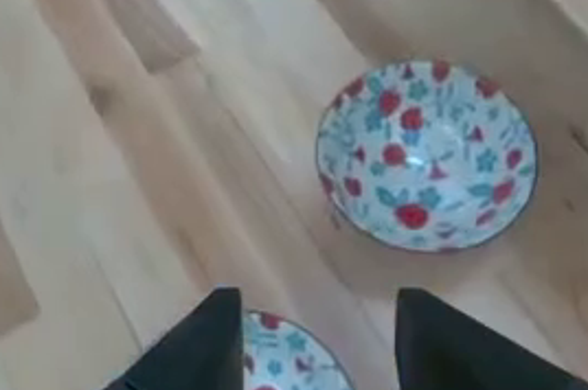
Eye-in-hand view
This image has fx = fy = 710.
Q: Is the floral mini bowl at (426, 143)'s width bigger than 30 cm?
A: no
Q: Along the viewing direction, how far away is the floral mini bowl at (426, 143) (centimetres)?
A: 44.2
